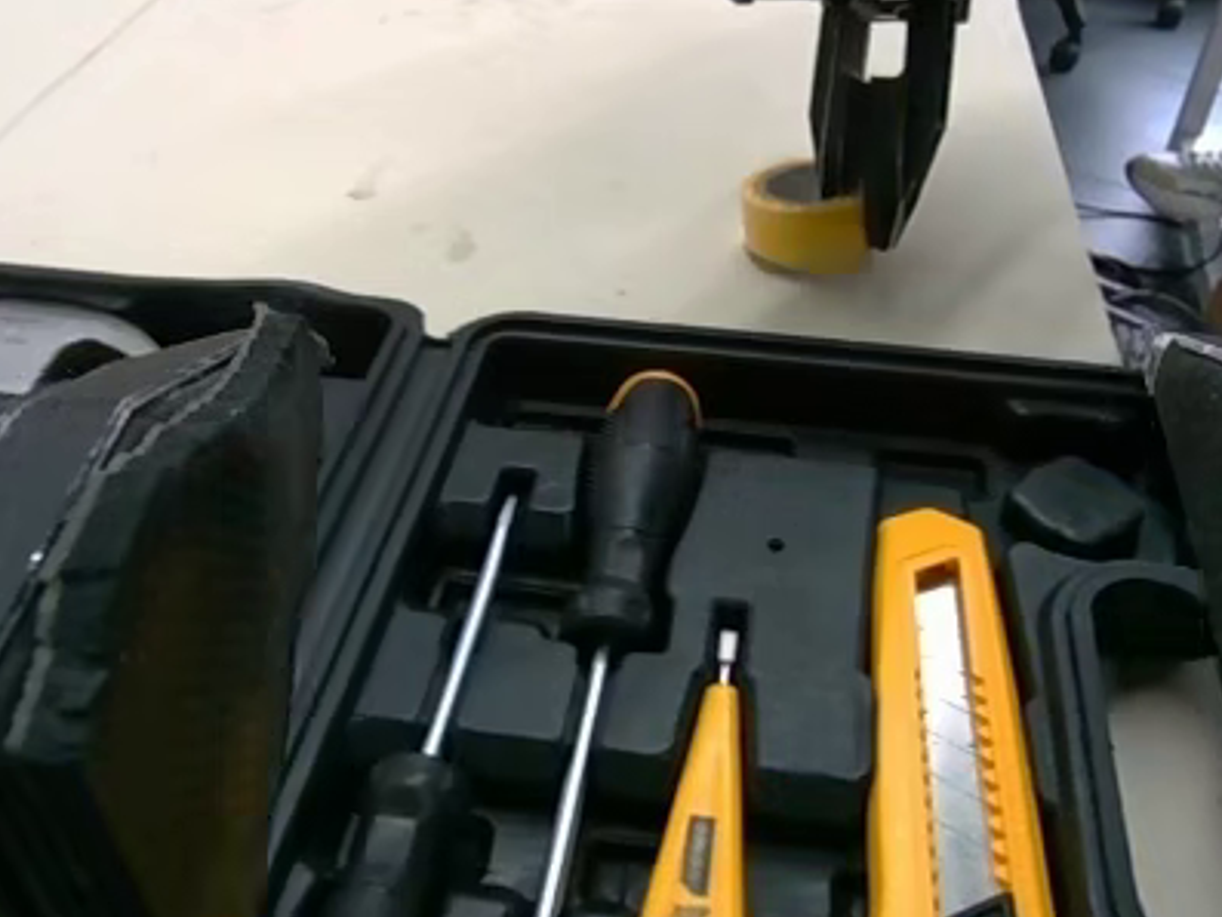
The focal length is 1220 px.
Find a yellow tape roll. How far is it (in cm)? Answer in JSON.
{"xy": [801, 232], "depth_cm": 38.6}
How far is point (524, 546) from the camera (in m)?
0.272
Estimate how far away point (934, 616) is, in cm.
24.9
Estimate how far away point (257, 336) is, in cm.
8.8
